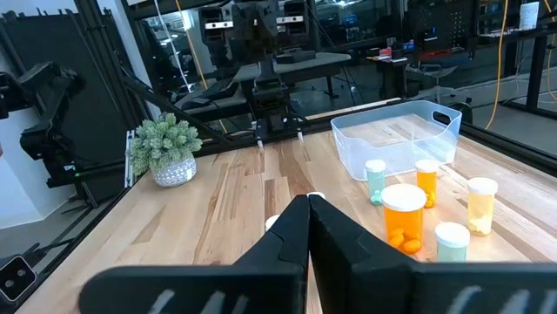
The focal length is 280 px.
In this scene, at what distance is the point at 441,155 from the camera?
17.66 inches

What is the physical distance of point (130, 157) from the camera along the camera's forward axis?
569 mm

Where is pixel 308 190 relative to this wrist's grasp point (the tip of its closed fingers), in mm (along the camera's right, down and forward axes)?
(27, 38, 365)

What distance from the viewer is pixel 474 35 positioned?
2.126 m

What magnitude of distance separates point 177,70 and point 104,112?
153.9cm

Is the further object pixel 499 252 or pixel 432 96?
pixel 432 96

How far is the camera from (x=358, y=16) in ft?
10.771

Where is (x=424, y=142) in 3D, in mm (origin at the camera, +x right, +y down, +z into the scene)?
(212, -22, 431)

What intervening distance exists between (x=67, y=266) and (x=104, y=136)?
231.9 centimetres

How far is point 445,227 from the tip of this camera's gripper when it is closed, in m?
0.196

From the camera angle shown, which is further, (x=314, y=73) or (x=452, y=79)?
(x=452, y=79)

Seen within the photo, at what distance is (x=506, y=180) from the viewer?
0.378 meters

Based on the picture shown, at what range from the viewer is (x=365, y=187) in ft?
1.468

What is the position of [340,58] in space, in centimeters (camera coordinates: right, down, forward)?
(21.4, -38.8, 110.3)

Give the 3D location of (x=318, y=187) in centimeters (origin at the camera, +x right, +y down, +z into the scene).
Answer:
(5.4, 5.3, 47.7)

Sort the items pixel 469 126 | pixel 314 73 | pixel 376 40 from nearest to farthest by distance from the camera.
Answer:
pixel 469 126 → pixel 314 73 → pixel 376 40

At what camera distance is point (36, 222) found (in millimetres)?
2506

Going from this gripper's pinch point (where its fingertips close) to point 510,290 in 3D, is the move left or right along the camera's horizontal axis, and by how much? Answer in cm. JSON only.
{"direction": "right", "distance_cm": 1.8}

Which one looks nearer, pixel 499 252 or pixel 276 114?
pixel 499 252

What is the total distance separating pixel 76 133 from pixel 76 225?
2.522 feet

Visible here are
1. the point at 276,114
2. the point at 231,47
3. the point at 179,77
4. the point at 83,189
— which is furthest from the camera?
the point at 179,77

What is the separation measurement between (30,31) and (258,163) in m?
2.744

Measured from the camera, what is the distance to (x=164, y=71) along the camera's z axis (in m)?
3.618

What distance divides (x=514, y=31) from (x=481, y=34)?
0.289 meters

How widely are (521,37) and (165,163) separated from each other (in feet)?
9.470

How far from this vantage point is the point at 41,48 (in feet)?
7.487

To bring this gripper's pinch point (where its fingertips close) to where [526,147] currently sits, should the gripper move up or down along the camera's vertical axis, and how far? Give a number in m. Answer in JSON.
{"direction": "up", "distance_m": 0.032}
